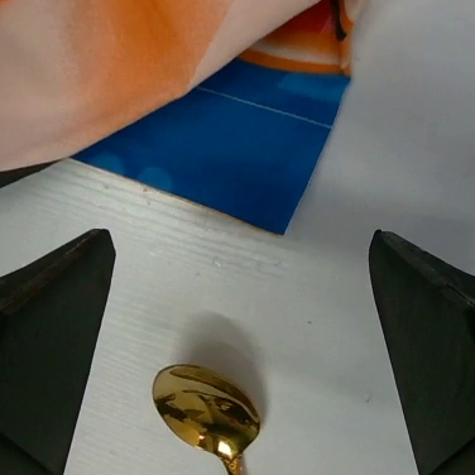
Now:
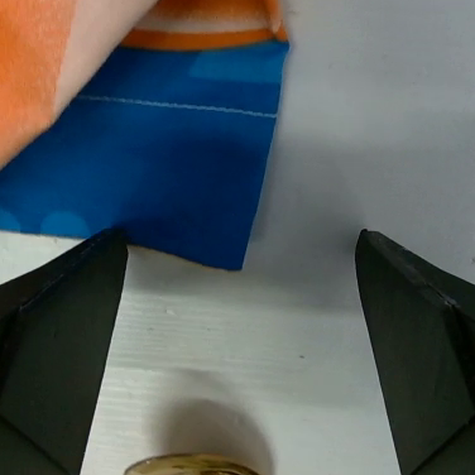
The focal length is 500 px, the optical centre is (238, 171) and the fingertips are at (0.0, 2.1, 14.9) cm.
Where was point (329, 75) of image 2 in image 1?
[374, 106]
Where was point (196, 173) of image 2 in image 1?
[263, 158]
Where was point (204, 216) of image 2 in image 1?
[262, 190]
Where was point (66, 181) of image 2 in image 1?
[167, 145]
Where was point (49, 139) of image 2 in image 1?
[165, 112]
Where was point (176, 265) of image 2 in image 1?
[231, 224]
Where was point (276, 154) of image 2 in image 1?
[324, 156]
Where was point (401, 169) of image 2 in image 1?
[413, 188]
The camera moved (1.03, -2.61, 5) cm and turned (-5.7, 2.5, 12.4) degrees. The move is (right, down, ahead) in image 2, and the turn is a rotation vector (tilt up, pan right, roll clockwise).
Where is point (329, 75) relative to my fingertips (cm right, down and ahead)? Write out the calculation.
In image 1: (374, 106)
Lens distortion: small
Without the rotation = (374, 106) rotated by (5.7, -2.5, -12.4) degrees = (331, 30)
Disparity in y = 30 − 75 = -45 px
Pixels from centre = 30 − 171 = -141 px
Depth = (focal length × move down − pixels from centre × move ahead) ÷ disparity = (500 × (-2.61) − (-141) × 5) ÷ (-45) = (-1305 − (-705)) ÷ (-45) = -600 ÷ (-45) = 13.3 cm
Right of the camera = (x − centre x) × depth ÷ focal length = (329 − 238) × 13.3 ÷ 500 = 2.4 cm
Down from the camera = (y − centre y) × depth ÷ focal length = (75 − 171) × 13.3 ÷ 500 = -2.6 cm
Offset = (right, down, depth) − fingertips = (2.4, -2.6, 13.3) − (0.0, 2.1, 14.9) = (2.4, -4.7, -1.6) cm
Is that point where the fingertips would close? no
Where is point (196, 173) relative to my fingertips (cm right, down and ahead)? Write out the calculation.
In image 1: (263, 158)
Lens distortion: small
Without the rotation = (263, 158) rotated by (5.7, -2.5, -12.4) degrees = (233, 106)
Disparity in y = 106 − 173 = -67 px
Pixels from centre = 106 − 171 = -65 px
Depth = (focal length × move down − pixels from centre × move ahead) ÷ disparity = (500 × (-2.61) − (-65) × 5) ÷ (-67) = (-1305 − (-325)) ÷ (-67) = -980 ÷ (-67) = 14.6 cm
Right of the camera = (x − centre x) × depth ÷ focal length = (196 − 238) × 14.6 ÷ 500 = -1.2 cm
Down from the camera = (y − centre y) × depth ÷ focal length = (173 − 171) × 14.6 ÷ 500 = 0.1 cm
Offset = (right, down, depth) − fingertips = (-1.2, 0.1, 14.6) − (0.0, 2.1, 14.9) = (-1.2, -2.0, -0.3) cm
Is that point where the fingertips would close? maybe
